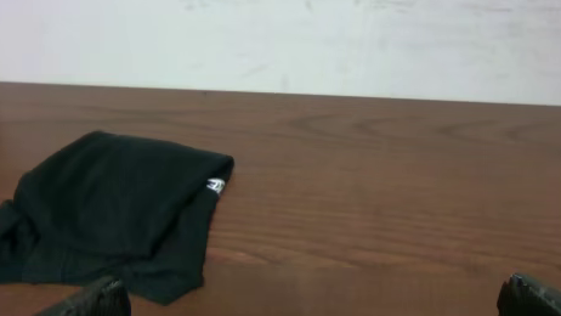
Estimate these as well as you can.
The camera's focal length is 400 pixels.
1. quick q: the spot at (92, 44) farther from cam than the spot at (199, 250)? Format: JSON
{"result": true}
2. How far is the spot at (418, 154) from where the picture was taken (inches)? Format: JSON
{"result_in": 18.0}
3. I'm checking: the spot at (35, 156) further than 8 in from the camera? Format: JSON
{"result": true}
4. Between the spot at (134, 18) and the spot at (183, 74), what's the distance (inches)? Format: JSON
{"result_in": 3.9}
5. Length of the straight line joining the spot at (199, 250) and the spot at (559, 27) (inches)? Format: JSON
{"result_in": 21.6}
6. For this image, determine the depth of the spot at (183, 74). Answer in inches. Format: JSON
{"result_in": 24.0}
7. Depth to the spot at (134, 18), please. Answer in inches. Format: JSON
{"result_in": 22.5}
